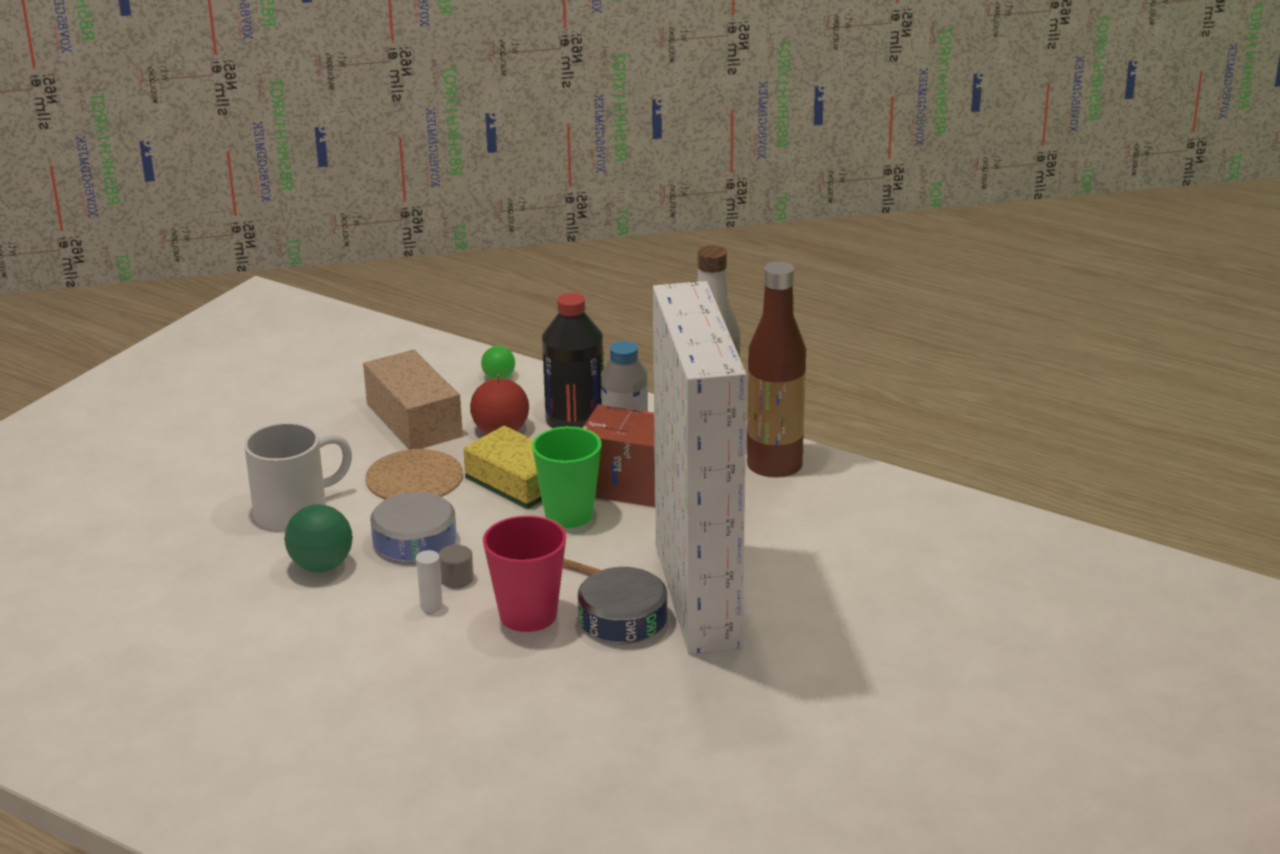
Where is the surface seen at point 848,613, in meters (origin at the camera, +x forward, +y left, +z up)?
(1.970, -0.198, -0.178)

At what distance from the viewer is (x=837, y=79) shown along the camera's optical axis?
4709 millimetres

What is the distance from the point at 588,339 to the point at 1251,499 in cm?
198.0

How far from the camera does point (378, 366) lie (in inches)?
90.28

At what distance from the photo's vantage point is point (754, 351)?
2.125 metres

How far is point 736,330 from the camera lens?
2.161m

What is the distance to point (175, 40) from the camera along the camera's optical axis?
14.387 feet

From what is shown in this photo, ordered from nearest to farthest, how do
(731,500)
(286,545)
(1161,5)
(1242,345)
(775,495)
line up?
1. (731,500)
2. (286,545)
3. (775,495)
4. (1242,345)
5. (1161,5)

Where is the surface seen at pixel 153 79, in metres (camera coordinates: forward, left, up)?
(4.418, 1.039, 0.742)

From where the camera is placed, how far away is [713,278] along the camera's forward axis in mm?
2126

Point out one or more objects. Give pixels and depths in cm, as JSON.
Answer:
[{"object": "bottle", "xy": [776, 381], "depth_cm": 212.4}]

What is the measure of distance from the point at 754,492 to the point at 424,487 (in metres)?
0.345

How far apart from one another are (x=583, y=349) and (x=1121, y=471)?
193.6cm

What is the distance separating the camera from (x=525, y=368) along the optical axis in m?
2.397

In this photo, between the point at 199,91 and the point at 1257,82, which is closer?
the point at 199,91

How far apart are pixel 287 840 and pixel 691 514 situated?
17.62 inches

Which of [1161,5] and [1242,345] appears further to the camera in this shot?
[1161,5]

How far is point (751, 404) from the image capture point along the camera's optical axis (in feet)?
7.075
